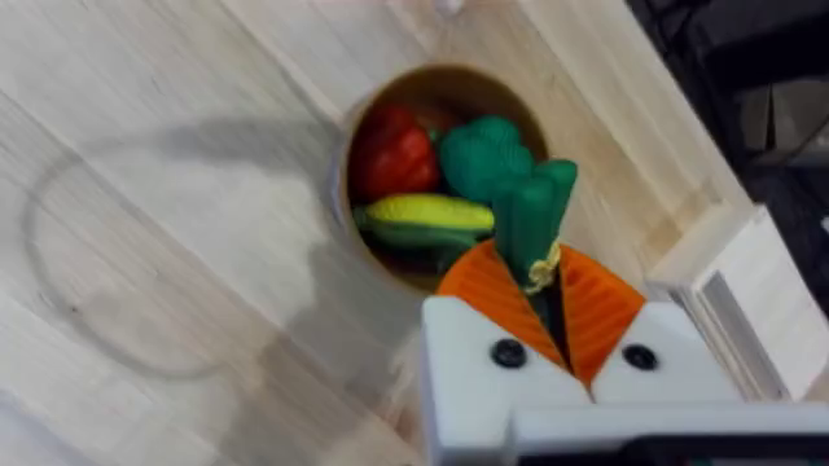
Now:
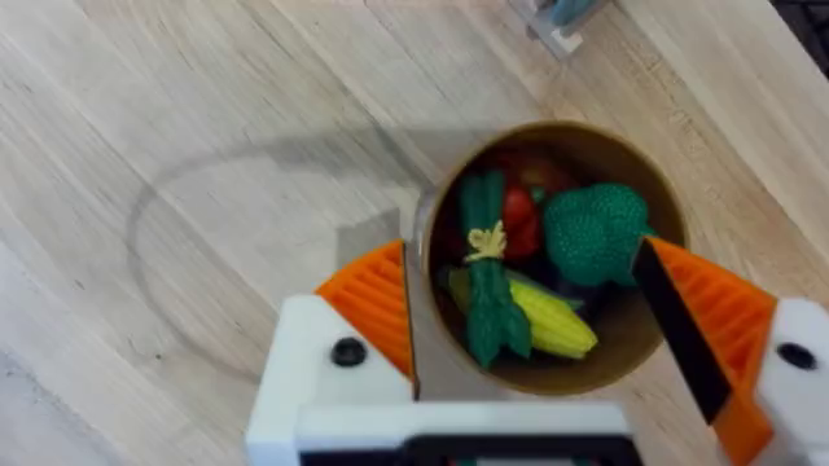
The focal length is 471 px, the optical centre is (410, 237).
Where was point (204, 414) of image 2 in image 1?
[127, 362]
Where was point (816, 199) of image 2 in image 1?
[647, 142]
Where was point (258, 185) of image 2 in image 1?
[169, 133]
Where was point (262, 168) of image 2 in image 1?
[172, 116]
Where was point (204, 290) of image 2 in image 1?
[118, 239]
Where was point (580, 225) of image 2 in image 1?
[472, 152]
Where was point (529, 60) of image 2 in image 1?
[421, 19]
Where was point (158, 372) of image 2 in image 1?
[74, 324]
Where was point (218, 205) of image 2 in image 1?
[128, 152]
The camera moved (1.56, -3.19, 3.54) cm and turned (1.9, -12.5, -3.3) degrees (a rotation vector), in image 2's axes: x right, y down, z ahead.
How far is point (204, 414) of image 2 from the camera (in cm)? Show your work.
Match in image 1: (127, 362)
Lens distortion: small
With the camera's turn undone = (127, 362) rotated by (-1.9, 12.5, 3.3) degrees = (244, 353)
Disparity in y = 353 − 414 = -61 px
Pixels from centre = 353 − 237 = 116 px
Depth = (focal length × move down − pixels from centre × move ahead) / disparity = (471 × (-3.19) − 116 × 3.54) / (-61) = (-1502.49 − 410.64) / (-61) = -1913.13 / (-61) = 31.4 cm
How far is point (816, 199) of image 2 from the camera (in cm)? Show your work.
Match in image 1: (647, 142)
Lens distortion: small
With the camera's turn undone = (647, 142) rotated by (-1.9, 12.5, 3.3) degrees = (798, 164)
Disparity in y = 164 − 199 = -35 px
Pixels from centre = 164 − 237 = -73 px
Depth = (focal length × move down − pixels from centre × move ahead) / disparity = (471 × (-3.19) − (-73) × 3.54) / (-35) = (-1502.49 − (-258.42)) / (-35) = -1244.07 / (-35) = 35.5 cm
